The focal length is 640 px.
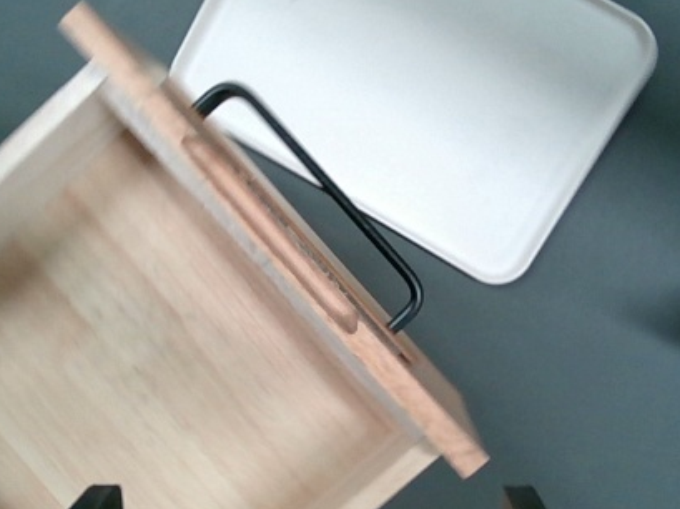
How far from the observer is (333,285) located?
1.078 feet

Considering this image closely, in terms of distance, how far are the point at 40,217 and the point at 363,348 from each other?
0.25 metres

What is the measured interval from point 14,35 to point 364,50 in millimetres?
345

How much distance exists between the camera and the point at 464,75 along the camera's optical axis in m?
0.59

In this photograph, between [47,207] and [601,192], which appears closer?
[47,207]

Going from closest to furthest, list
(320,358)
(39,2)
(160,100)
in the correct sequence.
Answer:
(160,100)
(320,358)
(39,2)

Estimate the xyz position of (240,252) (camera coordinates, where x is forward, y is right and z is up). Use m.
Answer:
(0.413, -0.064, 0.001)

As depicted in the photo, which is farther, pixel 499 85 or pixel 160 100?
pixel 499 85

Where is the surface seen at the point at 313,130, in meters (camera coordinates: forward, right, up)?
(0.607, -0.025, 0.116)

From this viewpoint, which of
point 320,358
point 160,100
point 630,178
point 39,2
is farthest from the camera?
point 39,2

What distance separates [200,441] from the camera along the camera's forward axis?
0.42 m

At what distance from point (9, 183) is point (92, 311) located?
10.0 centimetres

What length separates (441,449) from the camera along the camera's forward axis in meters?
0.31

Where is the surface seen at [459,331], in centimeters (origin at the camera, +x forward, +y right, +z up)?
(60.6, 11.4, -7.4)

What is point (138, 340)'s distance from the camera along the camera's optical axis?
42.0 centimetres

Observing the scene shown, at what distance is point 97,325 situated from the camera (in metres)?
0.42

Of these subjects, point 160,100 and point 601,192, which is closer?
point 160,100

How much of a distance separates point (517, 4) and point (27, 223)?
1.473 ft

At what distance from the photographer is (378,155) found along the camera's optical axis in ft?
1.98

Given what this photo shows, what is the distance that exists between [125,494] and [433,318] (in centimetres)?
31.3

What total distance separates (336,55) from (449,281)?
236 mm

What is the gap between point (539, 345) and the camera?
59.8 cm

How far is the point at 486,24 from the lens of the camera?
585mm
